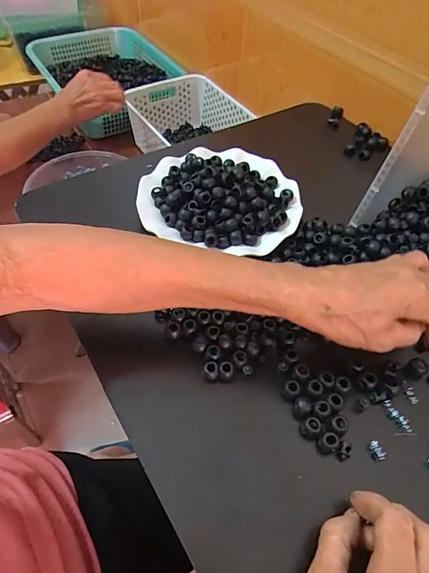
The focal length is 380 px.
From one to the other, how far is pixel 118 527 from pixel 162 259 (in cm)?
34.5

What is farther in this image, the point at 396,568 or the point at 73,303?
the point at 73,303

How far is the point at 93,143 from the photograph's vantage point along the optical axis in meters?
0.91

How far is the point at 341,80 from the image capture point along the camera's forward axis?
0.72 m

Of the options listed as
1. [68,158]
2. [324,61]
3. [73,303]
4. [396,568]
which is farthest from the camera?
[68,158]

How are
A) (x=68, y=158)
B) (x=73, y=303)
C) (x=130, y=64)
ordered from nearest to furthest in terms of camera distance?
(x=73, y=303), (x=68, y=158), (x=130, y=64)

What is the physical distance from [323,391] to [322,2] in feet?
2.06

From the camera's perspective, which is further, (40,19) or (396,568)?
(40,19)

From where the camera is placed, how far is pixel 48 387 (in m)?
1.14

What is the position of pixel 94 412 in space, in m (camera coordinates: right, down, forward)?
(-0.357, 0.376, 1.126)

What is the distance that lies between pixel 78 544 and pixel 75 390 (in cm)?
85.3

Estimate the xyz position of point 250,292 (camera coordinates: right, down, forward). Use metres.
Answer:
(0.026, 0.005, 0.280)

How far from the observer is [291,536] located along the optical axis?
10.36 inches

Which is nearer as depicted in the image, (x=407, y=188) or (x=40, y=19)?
(x=407, y=188)

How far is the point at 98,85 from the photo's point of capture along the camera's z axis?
2.275 ft

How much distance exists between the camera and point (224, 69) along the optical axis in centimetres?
92.2

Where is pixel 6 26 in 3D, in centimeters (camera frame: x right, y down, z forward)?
(-70.2, -87.4, 130.2)

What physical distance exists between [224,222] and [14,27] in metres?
1.38

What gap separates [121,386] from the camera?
321mm

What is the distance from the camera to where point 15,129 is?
603 millimetres

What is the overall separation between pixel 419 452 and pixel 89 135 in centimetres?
94.2

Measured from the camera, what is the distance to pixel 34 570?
27.8 centimetres

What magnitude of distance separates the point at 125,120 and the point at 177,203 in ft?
1.95
